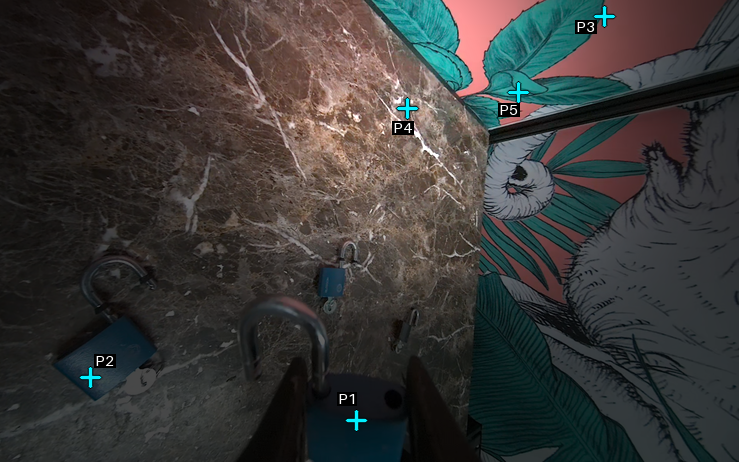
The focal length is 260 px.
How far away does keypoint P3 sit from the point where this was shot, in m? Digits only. 0.414
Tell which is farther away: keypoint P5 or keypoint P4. keypoint P5
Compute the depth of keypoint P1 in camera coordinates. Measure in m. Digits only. 0.081
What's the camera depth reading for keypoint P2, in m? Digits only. 0.191
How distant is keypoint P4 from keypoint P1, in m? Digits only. 0.463
